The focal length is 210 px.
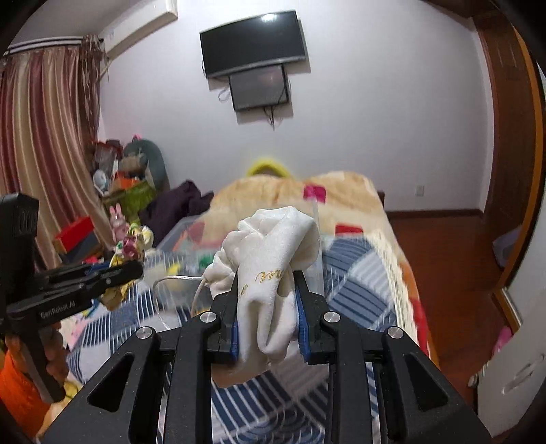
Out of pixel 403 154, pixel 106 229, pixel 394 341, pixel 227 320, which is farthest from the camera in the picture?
pixel 106 229

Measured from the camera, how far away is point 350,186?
2.512ft

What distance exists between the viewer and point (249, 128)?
145.5 cm

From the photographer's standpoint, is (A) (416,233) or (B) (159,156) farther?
(B) (159,156)

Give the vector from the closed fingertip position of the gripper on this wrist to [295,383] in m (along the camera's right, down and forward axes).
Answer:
(0.027, 0.118, 0.036)

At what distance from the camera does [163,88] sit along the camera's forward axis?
4.437 ft

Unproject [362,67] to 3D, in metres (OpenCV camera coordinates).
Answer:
(0.680, -1.129, 1.056)

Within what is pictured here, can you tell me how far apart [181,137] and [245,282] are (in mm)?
1804

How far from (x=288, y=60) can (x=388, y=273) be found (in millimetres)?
1450

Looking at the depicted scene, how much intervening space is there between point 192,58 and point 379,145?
63.57 inches

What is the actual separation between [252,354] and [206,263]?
0.664 ft

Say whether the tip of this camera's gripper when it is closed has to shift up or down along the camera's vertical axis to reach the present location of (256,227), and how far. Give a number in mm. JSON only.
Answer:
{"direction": "up", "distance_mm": 36}

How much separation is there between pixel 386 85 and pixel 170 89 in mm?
1691

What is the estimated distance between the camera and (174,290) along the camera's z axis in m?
0.26

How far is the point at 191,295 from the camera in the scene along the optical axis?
260mm

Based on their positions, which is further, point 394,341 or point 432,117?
point 432,117

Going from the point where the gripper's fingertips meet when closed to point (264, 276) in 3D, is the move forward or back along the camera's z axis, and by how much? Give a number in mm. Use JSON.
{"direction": "back", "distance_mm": 37}

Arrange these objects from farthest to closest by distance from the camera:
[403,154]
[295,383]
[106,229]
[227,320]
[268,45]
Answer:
[106,229] > [403,154] > [268,45] > [295,383] > [227,320]

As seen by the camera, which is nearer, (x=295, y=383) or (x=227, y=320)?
(x=227, y=320)

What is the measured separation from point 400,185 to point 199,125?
1.70m

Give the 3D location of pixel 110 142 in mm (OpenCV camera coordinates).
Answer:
(-1496, -804, 1483)

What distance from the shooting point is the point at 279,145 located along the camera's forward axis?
148.4 centimetres

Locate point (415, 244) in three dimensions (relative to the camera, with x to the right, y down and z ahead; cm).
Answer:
(107.6, 12.9, 124.5)

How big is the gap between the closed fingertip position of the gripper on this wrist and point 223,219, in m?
0.26

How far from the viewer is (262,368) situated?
82mm

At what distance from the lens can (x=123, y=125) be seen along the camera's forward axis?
1.56 metres

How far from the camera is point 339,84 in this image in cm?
117.2
